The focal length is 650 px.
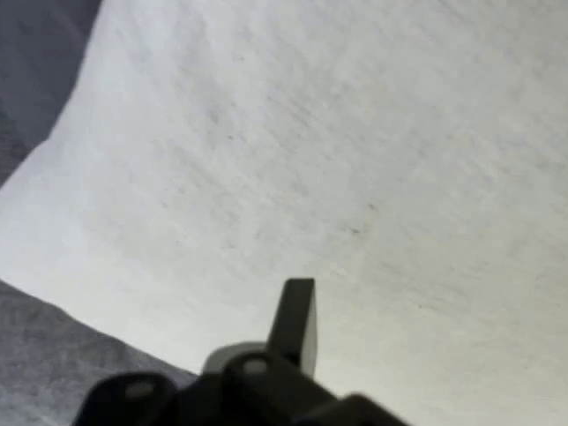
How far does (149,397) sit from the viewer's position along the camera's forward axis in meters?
0.107

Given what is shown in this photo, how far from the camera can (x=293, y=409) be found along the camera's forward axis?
0.100m

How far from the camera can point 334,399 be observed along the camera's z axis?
3.88 inches

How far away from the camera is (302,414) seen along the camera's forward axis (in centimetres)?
9.6

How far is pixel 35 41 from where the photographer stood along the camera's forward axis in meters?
0.520

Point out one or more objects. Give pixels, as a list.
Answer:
- cream pillow (462,174)

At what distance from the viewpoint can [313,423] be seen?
0.299 ft

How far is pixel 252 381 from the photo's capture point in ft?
0.364

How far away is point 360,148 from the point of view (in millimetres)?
266
